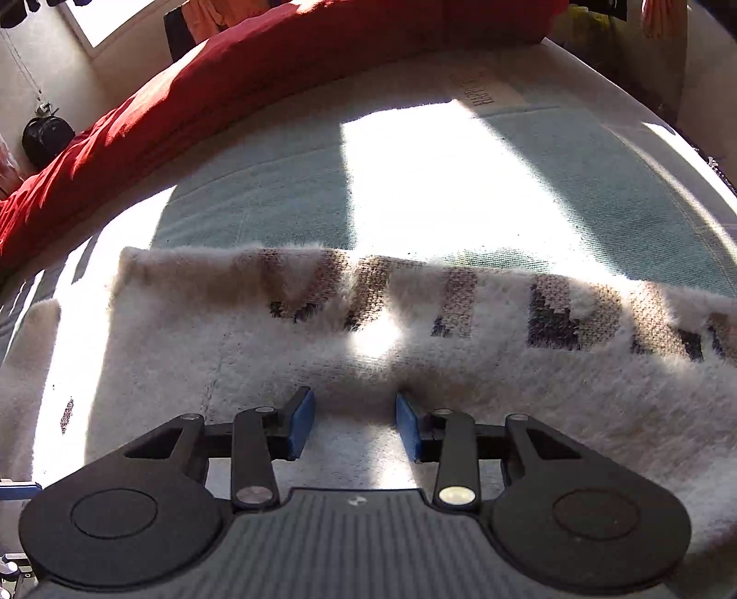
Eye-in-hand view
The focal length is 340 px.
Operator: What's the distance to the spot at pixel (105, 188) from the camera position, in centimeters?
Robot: roughly 51.2 cm
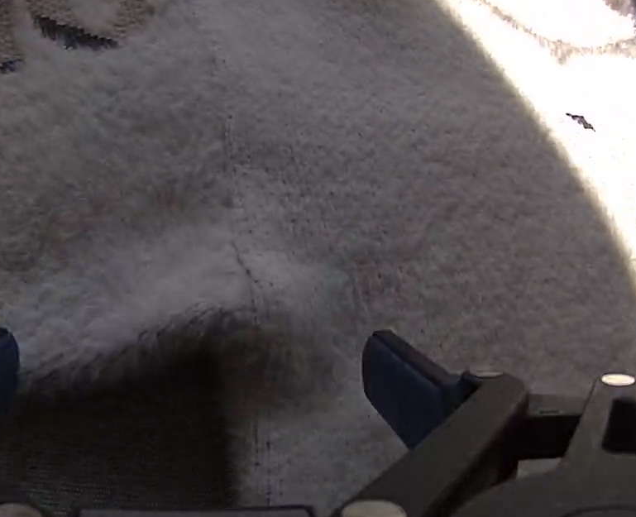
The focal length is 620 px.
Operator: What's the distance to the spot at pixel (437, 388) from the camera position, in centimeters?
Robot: roughly 11.7 cm
